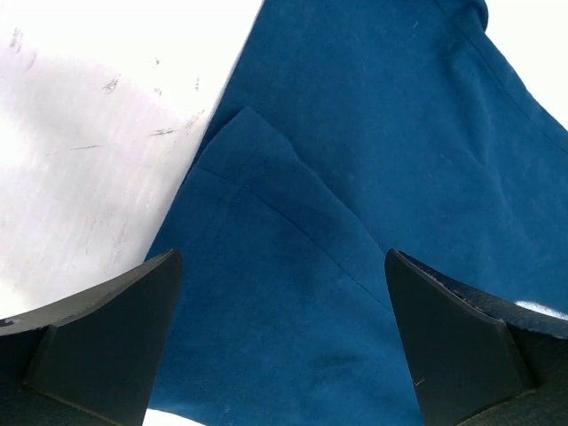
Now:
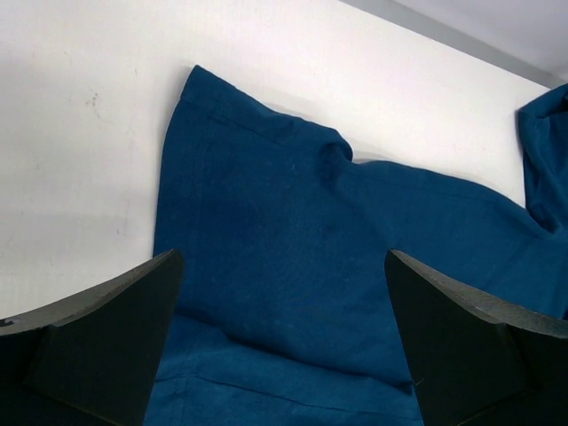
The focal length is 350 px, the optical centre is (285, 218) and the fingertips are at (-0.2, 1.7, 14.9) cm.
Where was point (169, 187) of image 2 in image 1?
out of view
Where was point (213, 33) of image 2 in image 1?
out of view
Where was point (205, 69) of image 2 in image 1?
out of view
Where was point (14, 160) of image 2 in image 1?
out of view
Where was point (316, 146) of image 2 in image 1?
[455, 6]
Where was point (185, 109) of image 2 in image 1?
out of view
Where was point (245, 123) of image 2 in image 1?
out of view
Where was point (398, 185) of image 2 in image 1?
[514, 100]
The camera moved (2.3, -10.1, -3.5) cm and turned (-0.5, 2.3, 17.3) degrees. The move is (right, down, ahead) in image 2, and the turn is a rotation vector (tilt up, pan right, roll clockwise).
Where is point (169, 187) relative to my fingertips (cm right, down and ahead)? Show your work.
Match in image 1: out of view, so can't triangulate
Estimated depth ≈ 20.5 cm
Right of the camera = (x − centre x) × depth ÷ focal length = (169 − 285) × 20.5 ÷ 350 = -6.8 cm
Down from the camera = (y − centre y) × depth ÷ focal length = (187 − 218) × 20.5 ÷ 350 = -1.8 cm
Offset = (right, down, depth) − fingertips = (-6.8, -1.8, 20.5) − (-0.2, 1.7, 14.9) = (-6.6, -3.5, 5.6) cm
Between the fingers? no
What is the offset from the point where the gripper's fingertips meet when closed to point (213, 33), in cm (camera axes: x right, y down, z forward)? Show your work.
Match in image 1: out of view, so can't triangulate
Estimated depth ≈ 21.9 cm
Right of the camera ≈ -4.6 cm
Down from the camera ≈ -11.7 cm
Offset = (right, down, depth) − fingertips = (-4.6, -11.7, 21.9) − (-0.2, 1.7, 14.9) = (-4.4, -13.4, 7.0) cm
Between the fingers? no
